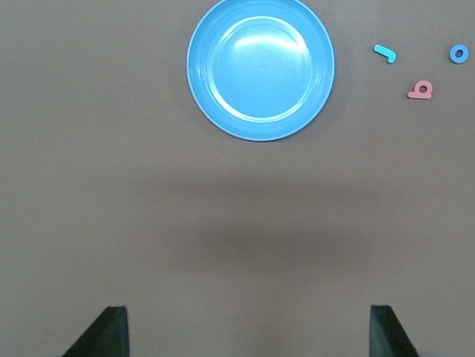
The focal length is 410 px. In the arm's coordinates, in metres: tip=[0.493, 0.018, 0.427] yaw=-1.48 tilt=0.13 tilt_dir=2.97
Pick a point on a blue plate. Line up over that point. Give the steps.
Blue plate: pixel (260, 65)
Going straight down, the gripper lands at: (279, 139)
Gap right in the picture ~ -0.023 m
Gap up in the picture ~ 0.100 m
Picture right, in the arm's axes = (cos(yaw), sin(yaw)) = (cos(-1.48), sin(-1.48)) = (0.091, -0.996)
Picture up, in the arm's axes = (-sin(yaw), cos(yaw)) = (0.996, 0.091)
Move = gap right * picture right + gap up * picture up = -0.023 * (0.091, -0.996) + 0.100 * (0.996, 0.091) = (0.098, 0.032) m
Goal = tip + move = (0.493, 0.018) + (0.098, 0.032) = (0.591, 0.050) m
Distance to move = sqrt(0.098**2 + 0.032**2) = 0.103 m
Lined up to begin with (within 0.02 m)? 0.103 >= 0.02, so no
